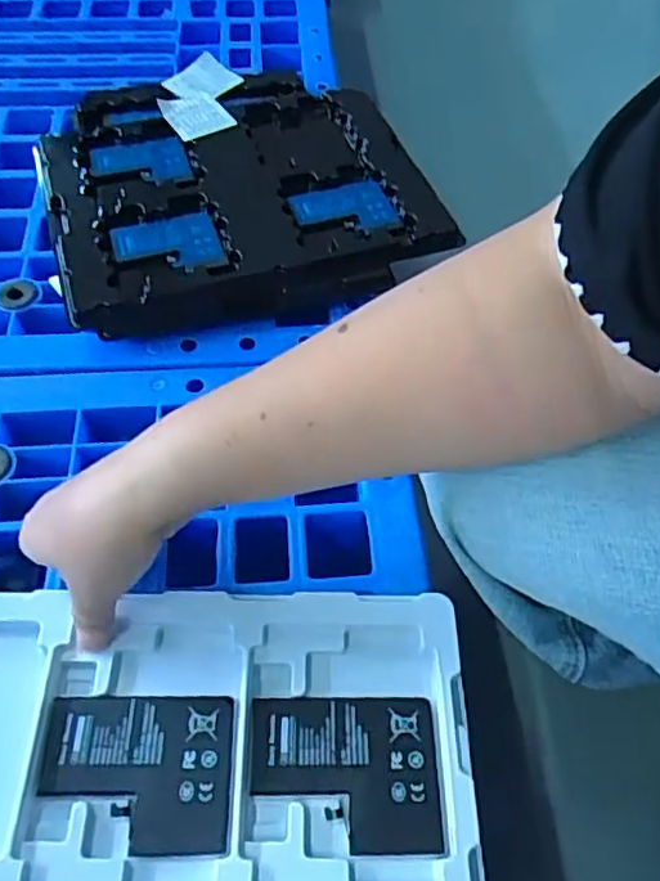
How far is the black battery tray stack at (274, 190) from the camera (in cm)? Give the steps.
Edge pixels: (58, 286), (462, 234)
Actual size ~ 34.0 cm
Apparent size = sqrt((462 - 58)**2 + (286 - 234)**2) = 407 px
Focal length ~ 730 px
Depth = focal length * actual size / apparent size = 730 * 34.0 / 407 = 61.0 cm
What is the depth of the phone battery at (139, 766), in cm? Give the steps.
Edge pixels: (37, 778), (231, 778)
Actual size ~ 9.2 cm
Apparent size = 231 - 37 = 194 px
Depth = focal length * actual size / apparent size = 730 * 9.2 / 194 = 34.6 cm
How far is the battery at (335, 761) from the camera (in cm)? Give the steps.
Edge pixels: (248, 778), (439, 780)
Actual size ~ 9.3 cm
Apparent size = sqrt((439 - 248)**2 + (780 - 778)**2) = 191 px
Depth = focal length * actual size / apparent size = 730 * 9.3 / 191 = 35.5 cm
